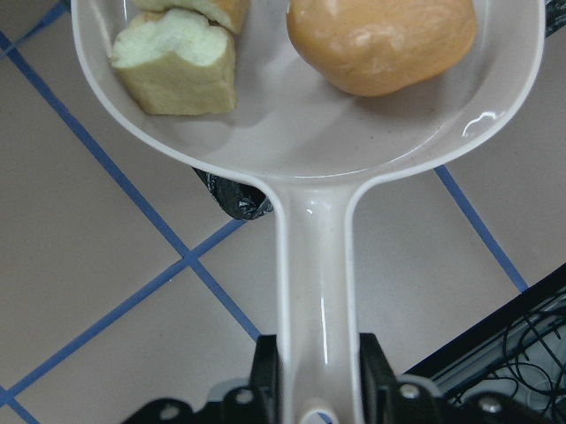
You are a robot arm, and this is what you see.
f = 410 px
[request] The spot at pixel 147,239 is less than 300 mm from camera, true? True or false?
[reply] False
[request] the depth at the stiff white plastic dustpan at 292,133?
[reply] 220 mm
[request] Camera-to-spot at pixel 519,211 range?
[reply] 412 mm
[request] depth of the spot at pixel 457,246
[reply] 422 mm
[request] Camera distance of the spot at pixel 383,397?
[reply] 112 mm
